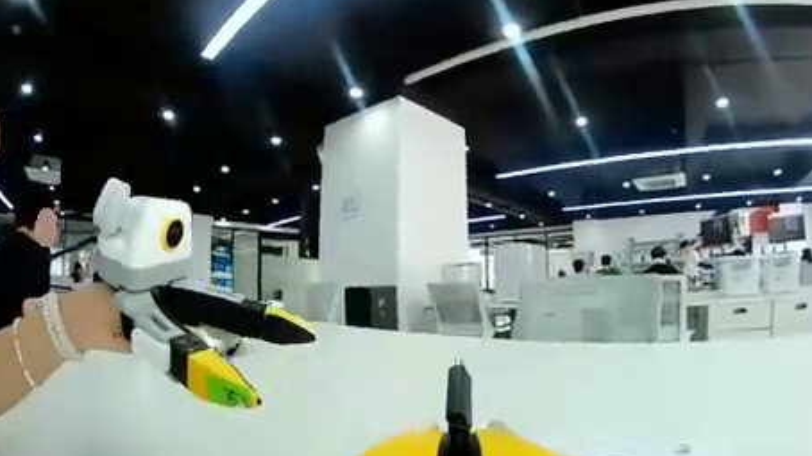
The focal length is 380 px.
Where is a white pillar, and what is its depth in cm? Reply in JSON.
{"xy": [392, 190], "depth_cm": 305.3}
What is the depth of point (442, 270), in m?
2.806
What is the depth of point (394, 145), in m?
3.086
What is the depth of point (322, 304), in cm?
152.6
